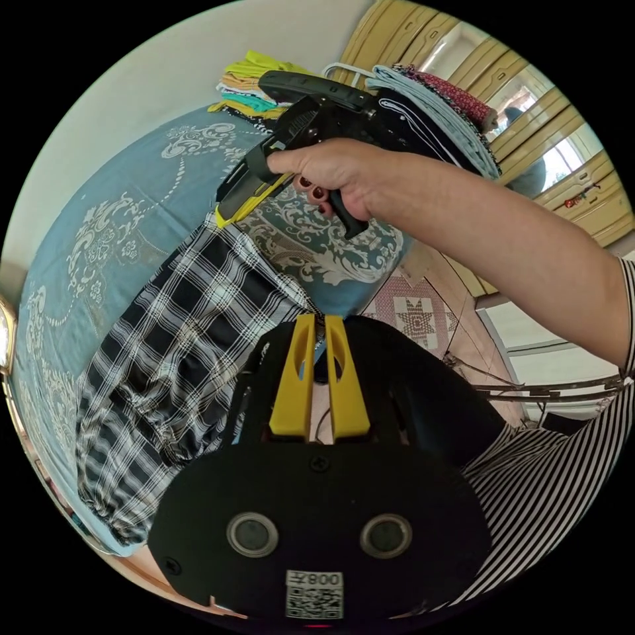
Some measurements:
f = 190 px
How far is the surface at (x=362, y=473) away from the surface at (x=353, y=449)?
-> 0.009 metres.
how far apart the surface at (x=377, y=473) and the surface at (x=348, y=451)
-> 0.012 metres.
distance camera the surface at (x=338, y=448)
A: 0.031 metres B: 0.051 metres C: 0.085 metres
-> B
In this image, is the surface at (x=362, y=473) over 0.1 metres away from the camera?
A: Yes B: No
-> B
